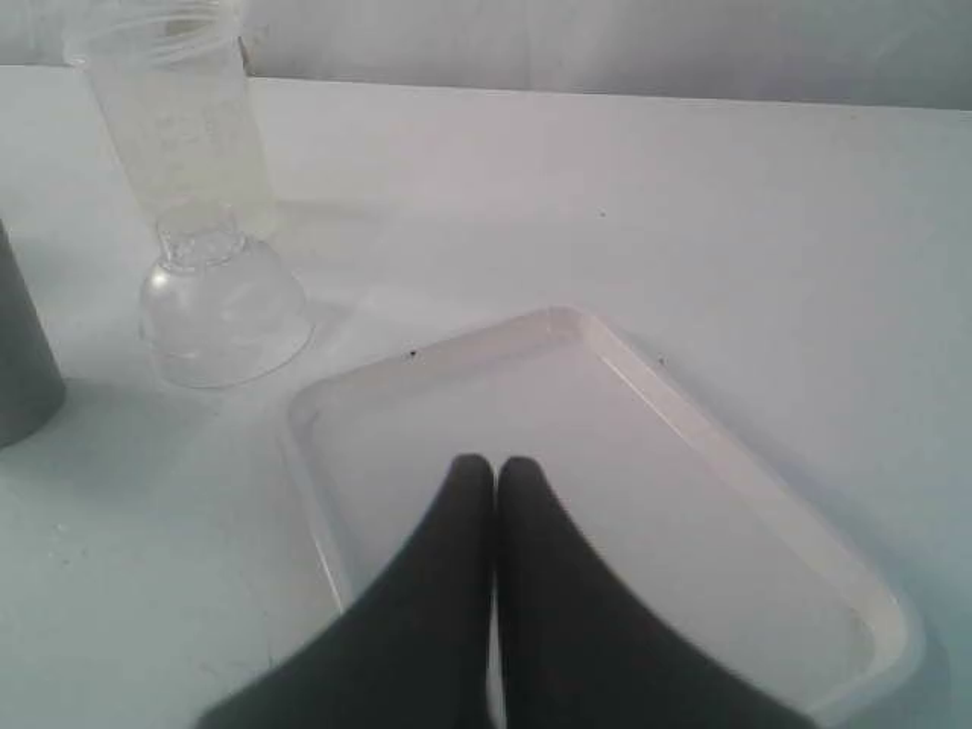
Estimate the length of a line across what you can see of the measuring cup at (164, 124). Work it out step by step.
Actual size ≈ 8.5 cm
Endpoints: (111, 134), (250, 108)
Size in the image = √((250 − 111)² + (134 − 108)²) = 141 px
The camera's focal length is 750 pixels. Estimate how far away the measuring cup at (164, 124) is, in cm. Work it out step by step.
Depth = focal length × actual size ÷ size in the image = 750 × 8.5 ÷ 141 = 45.2 cm
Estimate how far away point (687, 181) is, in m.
0.57
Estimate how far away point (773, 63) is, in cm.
71.1
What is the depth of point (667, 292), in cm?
44.8
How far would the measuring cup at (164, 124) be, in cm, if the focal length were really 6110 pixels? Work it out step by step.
Depth = focal length × actual size ÷ size in the image = 6110 × 8.5 ÷ 141 = 368.3 cm
